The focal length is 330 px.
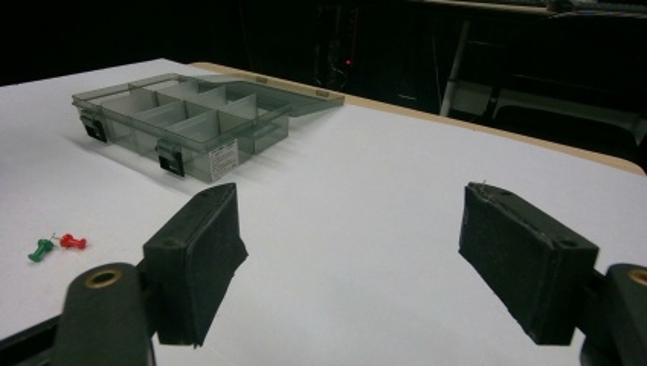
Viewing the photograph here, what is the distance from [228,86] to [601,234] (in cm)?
40.1

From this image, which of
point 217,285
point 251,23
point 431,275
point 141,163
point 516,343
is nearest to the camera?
point 217,285

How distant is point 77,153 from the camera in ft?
1.080

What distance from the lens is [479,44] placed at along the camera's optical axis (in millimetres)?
1425

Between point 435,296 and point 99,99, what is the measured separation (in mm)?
378

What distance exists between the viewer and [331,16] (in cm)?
187.0

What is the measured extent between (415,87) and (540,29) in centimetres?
104.3

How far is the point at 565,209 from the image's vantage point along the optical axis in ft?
0.946

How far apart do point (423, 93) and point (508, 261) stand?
6.372ft

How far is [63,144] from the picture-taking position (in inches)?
13.54

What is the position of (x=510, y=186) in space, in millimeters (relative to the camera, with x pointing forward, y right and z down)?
(316, 179, 4)

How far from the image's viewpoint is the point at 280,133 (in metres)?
0.363

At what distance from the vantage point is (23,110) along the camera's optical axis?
0.410m

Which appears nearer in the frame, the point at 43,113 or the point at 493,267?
the point at 493,267

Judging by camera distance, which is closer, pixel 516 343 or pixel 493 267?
pixel 493 267

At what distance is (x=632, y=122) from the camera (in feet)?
4.256

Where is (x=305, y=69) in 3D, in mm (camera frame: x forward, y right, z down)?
(2014, -103, -688)
